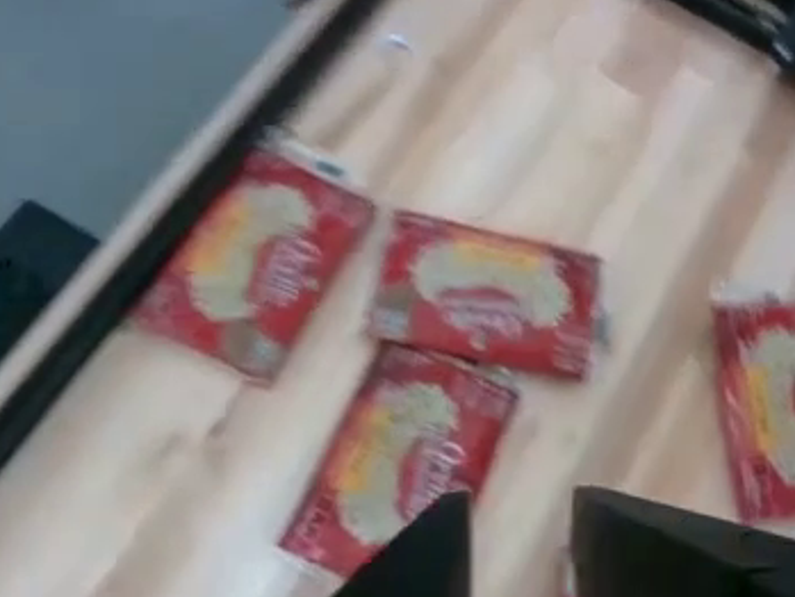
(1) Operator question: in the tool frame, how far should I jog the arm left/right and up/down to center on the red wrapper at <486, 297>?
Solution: 0.6 in to the right, 2.4 in down.
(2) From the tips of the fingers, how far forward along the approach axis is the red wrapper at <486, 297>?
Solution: About 17.4 in.
